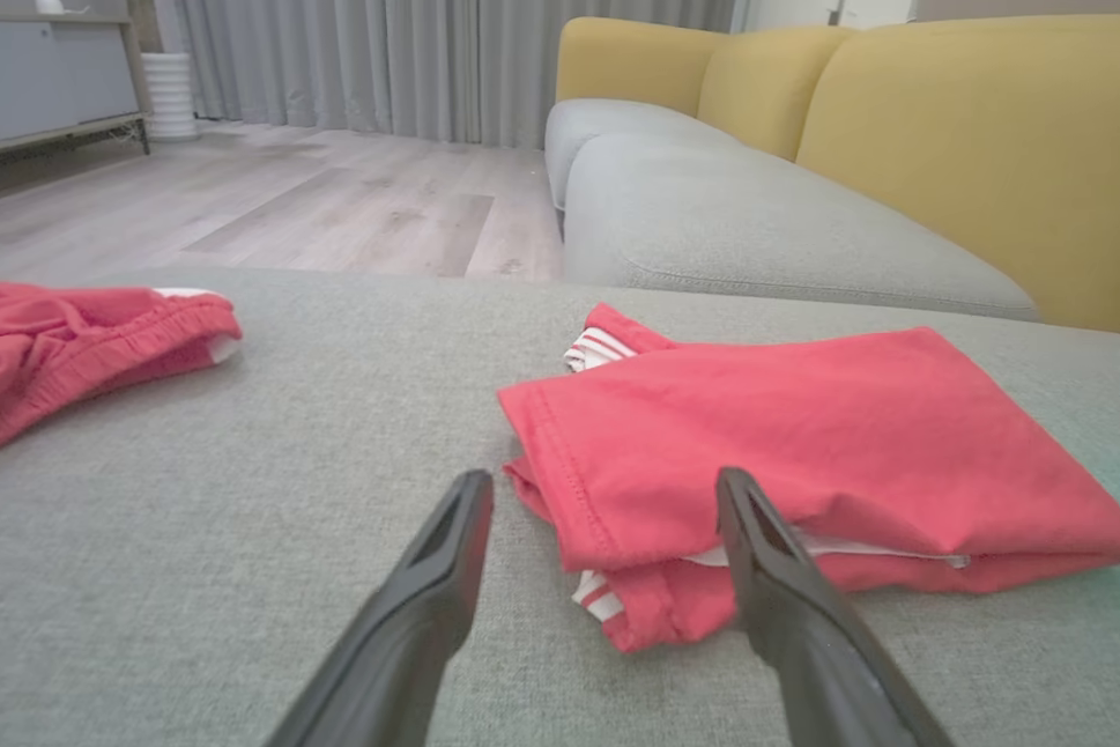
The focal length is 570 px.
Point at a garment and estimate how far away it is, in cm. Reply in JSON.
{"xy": [809, 450], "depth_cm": 20.4}
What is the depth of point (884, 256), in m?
0.671
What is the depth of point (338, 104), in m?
3.110
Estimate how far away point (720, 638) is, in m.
0.171
